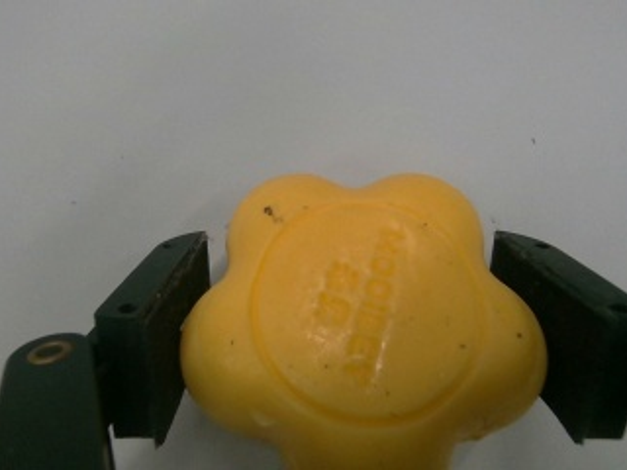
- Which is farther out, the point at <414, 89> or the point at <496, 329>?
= point at <414, 89>
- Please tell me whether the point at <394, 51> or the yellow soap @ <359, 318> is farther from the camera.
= point at <394, 51>
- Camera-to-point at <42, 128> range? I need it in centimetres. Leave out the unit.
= 12.3
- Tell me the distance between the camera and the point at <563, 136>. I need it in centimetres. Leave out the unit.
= 12.3
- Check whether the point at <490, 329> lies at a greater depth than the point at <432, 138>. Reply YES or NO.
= NO.
